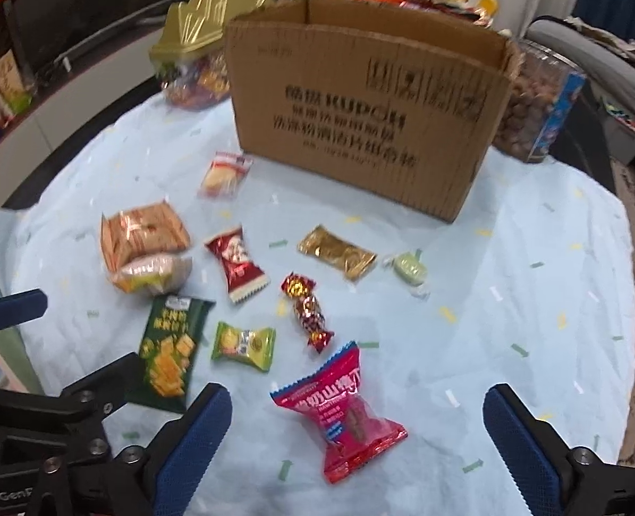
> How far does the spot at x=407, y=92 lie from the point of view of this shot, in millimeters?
That's 202 millimeters.
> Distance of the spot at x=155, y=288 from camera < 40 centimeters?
Yes.
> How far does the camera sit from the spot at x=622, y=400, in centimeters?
16.7 centimeters from the camera.
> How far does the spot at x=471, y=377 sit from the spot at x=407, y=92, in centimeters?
It's about 20.5 centimeters.
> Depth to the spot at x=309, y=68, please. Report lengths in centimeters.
The spot at x=309, y=68 sits about 22.2 centimeters away.
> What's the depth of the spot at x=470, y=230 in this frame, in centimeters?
It's 27.4 centimeters away.
